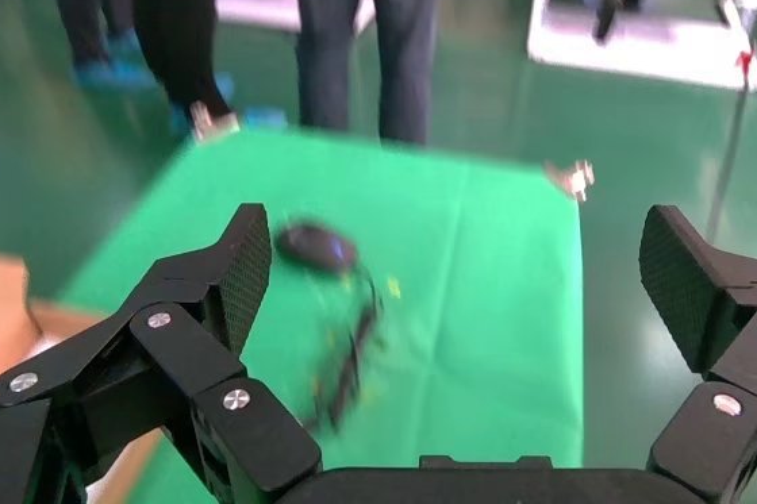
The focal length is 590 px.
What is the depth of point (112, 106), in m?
2.218
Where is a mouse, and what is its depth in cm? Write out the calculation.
Position in the image: (308, 241)
Edges: (282, 232), (356, 261)
Apparent size = √((356 − 282)² + (261 − 232)²) = 79 px
Actual size ≈ 9.5 cm
Depth = focal length × actual size ÷ apparent size = 590 × 9.5 ÷ 79 = 70.9 cm
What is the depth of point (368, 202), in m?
0.763
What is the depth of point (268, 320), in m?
0.619
